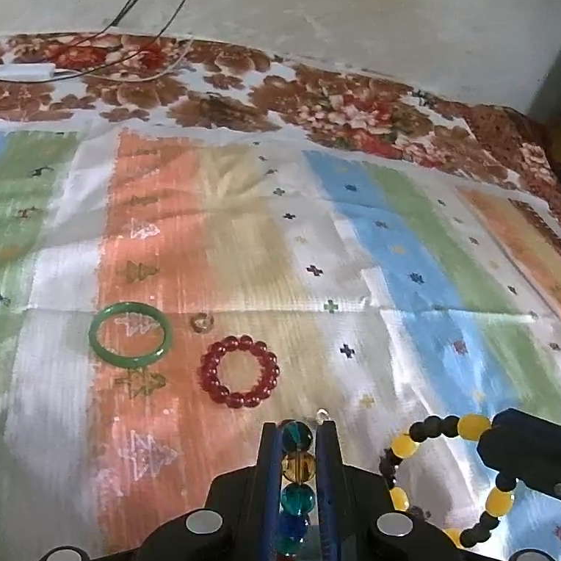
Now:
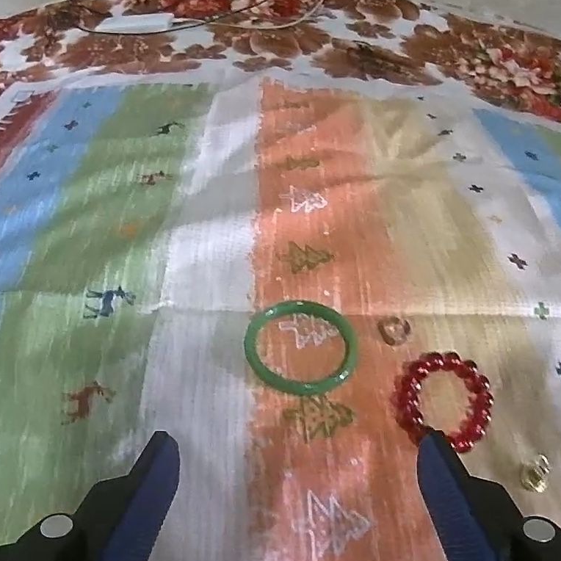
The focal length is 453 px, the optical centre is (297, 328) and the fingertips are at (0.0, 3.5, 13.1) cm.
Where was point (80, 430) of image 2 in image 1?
out of view
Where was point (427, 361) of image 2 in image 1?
[225, 343]
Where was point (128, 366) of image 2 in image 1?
[4, 348]
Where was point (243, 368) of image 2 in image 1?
[87, 350]
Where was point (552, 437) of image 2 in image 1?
[334, 398]
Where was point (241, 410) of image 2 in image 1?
[84, 378]
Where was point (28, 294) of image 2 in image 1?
out of view
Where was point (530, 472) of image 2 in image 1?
[312, 422]
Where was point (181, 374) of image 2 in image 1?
[42, 354]
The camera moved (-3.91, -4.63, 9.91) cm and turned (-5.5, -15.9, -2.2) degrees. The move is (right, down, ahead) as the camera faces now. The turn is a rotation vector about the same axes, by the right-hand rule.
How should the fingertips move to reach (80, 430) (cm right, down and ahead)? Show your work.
In image 1: out of view, so can't triangulate
Estimated depth: about 23.5 cm
Right of the camera: about -12.5 cm
Down from the camera: about 5.9 cm
Offset = (right, down, depth) - fingertips = (-12.5, 5.9, 23.5) - (0.0, 3.5, 13.1) = (-12.5, 2.4, 10.4) cm
Would the fingertips close on that exact spot? no
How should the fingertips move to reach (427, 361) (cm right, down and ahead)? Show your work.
In image 1: (225, 343)
Lens distortion: too large to triangulate
Estimated depth: about 29.0 cm
Right of the camera: about 8.6 cm
Down from the camera: about 2.2 cm
Offset = (right, down, depth) - fingertips = (8.6, 2.2, 29.0) - (0.0, 3.5, 13.1) = (8.6, -1.3, 15.9) cm
Would the fingertips close on that exact spot? no
